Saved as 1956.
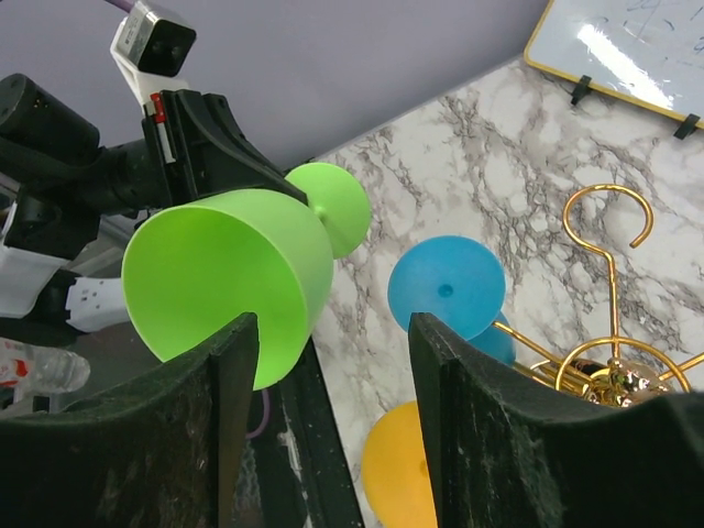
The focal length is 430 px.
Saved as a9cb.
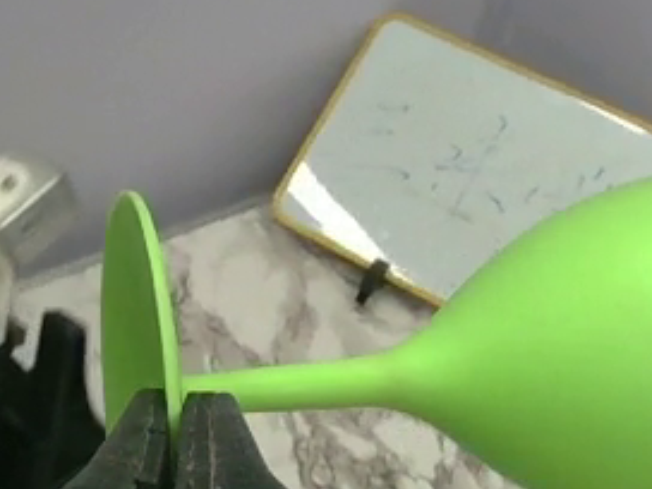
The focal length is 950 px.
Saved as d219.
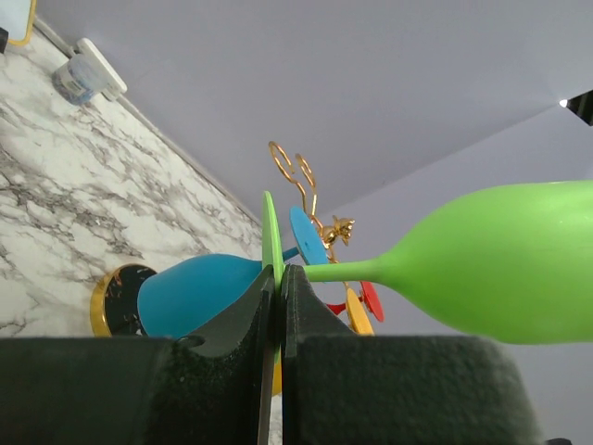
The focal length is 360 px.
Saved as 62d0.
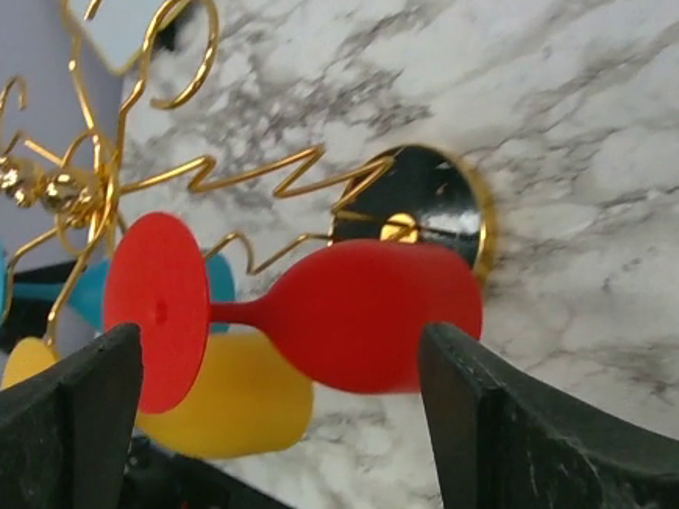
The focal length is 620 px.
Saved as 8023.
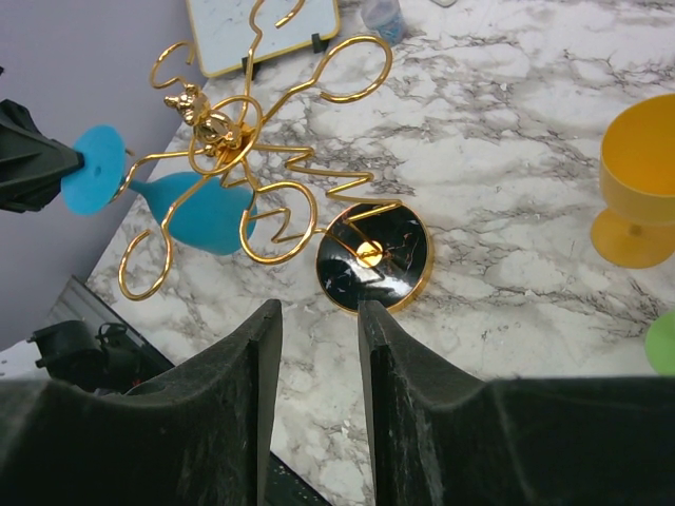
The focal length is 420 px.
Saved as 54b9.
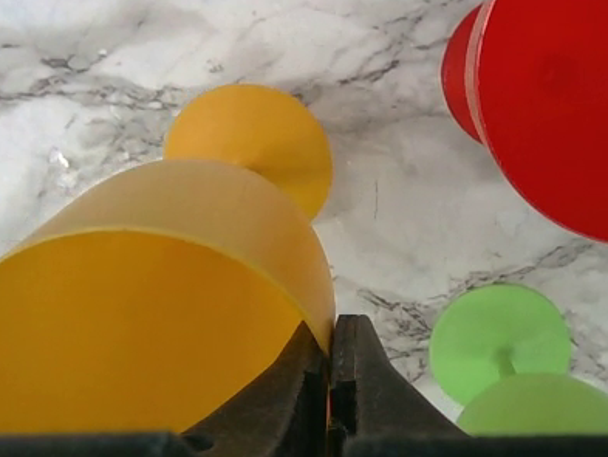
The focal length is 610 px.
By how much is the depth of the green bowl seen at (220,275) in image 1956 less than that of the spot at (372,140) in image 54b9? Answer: 91 millimetres
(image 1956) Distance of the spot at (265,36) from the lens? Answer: about 598 millimetres
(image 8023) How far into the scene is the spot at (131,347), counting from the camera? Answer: about 668 millimetres
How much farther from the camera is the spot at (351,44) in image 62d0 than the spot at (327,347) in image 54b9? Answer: 470 millimetres
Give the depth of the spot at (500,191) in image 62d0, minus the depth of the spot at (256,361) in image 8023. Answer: 381 millimetres
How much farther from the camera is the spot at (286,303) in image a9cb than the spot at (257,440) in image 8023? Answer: 689 millimetres
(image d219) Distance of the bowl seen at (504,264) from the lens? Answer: about 147 millimetres
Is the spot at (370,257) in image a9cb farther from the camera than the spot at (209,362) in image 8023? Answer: yes
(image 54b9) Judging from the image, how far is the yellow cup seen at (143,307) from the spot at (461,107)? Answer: about 176 millimetres
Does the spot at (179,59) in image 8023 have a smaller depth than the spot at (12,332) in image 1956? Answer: no
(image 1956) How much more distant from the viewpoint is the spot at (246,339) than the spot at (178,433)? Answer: about 52 millimetres
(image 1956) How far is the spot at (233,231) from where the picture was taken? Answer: about 203 millimetres
